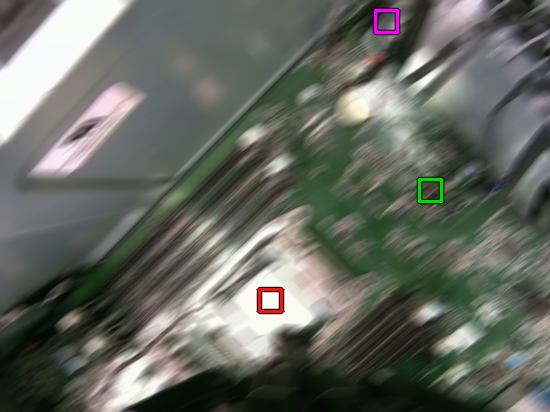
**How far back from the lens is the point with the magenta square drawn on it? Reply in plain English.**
Relative to the camera, the point with the magenta square drawn on it sits at a depth of 20.1 centimetres.

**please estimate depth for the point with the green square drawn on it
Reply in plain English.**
In camera coordinates, the point with the green square drawn on it has a depth of 18.7 centimetres.

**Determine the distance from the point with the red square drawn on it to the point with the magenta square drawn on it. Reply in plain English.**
The distance from the point with the red square drawn on it to the point with the magenta square drawn on it is 17.9 centimetres.

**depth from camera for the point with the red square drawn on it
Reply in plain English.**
Seen from the camera, the point with the red square drawn on it lies at a depth of 19.6 centimetres.

